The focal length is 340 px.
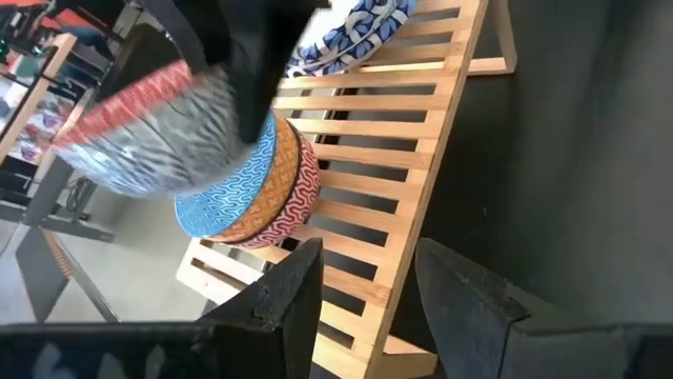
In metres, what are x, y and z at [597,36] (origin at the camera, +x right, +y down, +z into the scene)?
(0.308, -0.186, 0.401)

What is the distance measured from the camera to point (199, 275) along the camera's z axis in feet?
1.192

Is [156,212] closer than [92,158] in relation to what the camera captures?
No

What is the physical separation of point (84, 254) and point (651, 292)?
333.1 cm

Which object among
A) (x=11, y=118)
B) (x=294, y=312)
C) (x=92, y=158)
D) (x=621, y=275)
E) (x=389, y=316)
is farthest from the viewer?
(x=11, y=118)

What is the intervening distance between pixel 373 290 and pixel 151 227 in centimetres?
244.1

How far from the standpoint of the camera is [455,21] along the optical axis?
0.303 meters

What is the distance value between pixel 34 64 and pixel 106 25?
750mm

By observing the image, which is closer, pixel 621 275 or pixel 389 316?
pixel 389 316

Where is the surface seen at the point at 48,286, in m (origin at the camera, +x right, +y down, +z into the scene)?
(-2.383, 0.771, 2.761)

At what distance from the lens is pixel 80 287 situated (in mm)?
2521

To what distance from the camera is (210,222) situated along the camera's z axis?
0.815ft

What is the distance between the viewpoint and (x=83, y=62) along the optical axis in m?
2.269

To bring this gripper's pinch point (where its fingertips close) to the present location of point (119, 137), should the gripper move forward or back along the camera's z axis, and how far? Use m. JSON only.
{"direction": "forward", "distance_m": 0.032}

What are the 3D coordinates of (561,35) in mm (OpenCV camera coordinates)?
(280, -199, 426)

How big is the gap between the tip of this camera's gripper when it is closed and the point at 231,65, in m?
0.110

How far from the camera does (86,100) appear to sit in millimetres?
2333

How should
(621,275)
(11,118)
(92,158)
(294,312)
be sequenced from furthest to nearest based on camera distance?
(11,118) > (621,275) > (92,158) > (294,312)

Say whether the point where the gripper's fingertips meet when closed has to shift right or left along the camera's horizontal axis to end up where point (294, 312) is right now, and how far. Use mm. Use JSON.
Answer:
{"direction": "left", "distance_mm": 19}

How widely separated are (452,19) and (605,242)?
25.9cm

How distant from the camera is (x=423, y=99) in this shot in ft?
0.956

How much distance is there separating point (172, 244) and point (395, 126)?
2.149 metres

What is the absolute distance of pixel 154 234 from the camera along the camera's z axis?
7.417 ft

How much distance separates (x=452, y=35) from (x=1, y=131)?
2.728m

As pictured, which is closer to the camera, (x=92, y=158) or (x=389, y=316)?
(x=92, y=158)

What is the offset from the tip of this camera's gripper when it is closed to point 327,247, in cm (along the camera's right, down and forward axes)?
(-2.0, 2.7, 17.8)

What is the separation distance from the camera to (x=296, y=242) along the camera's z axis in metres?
0.319
